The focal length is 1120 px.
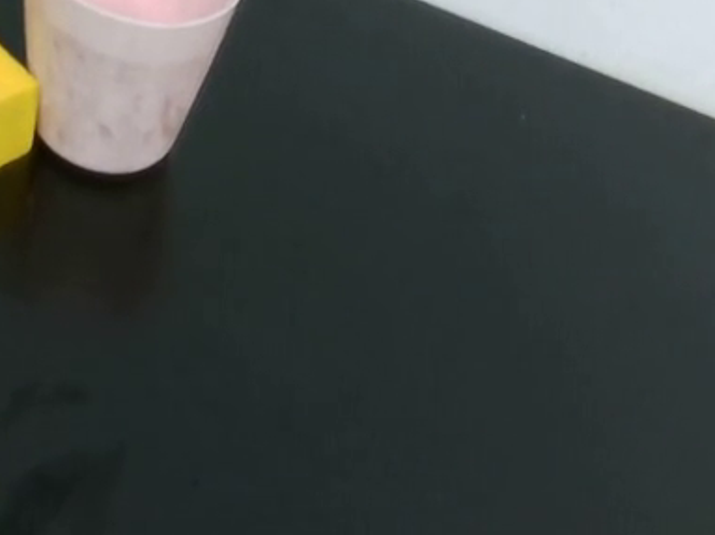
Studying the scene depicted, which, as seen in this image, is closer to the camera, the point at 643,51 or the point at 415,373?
the point at 415,373

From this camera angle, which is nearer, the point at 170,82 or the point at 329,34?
the point at 170,82

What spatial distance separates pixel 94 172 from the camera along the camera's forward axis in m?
0.464

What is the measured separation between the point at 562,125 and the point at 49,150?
268 mm

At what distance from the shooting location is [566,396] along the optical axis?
0.472 meters

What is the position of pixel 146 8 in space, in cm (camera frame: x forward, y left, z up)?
(47.4, 8.8, 10.8)

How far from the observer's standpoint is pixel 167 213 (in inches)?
18.21

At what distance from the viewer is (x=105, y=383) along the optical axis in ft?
1.296

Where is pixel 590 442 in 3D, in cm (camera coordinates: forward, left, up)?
(45.9, -9.3, -7.1)

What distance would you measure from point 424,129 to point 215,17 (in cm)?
16.7

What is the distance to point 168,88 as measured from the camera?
42.9 centimetres

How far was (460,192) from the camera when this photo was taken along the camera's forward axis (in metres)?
0.536

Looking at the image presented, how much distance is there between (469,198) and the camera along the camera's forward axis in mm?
535

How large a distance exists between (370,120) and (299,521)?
0.228 meters

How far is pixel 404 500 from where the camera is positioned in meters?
0.407

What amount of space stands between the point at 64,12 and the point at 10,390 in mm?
136

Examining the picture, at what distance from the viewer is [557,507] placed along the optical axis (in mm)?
431

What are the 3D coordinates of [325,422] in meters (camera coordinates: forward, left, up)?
(0.419, 0.012, -0.058)

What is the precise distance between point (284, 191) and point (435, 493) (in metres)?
0.155

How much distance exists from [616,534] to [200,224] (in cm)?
20.4

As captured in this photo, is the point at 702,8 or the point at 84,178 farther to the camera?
the point at 702,8
